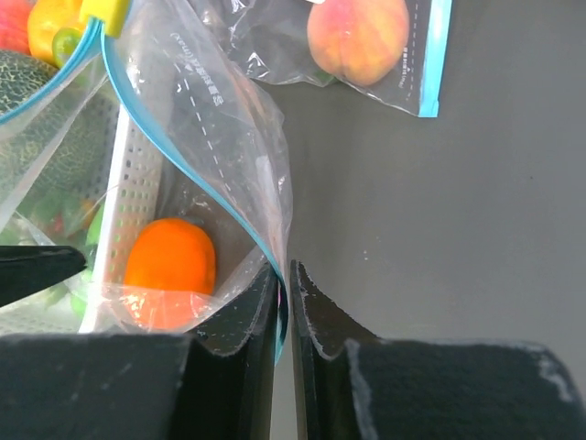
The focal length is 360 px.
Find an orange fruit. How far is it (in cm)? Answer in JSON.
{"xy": [171, 258], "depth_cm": 26.1}
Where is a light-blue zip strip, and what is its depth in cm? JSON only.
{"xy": [436, 45], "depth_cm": 25.8}
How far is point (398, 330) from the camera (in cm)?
28.4
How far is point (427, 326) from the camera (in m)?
0.279
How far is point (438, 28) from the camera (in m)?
0.254
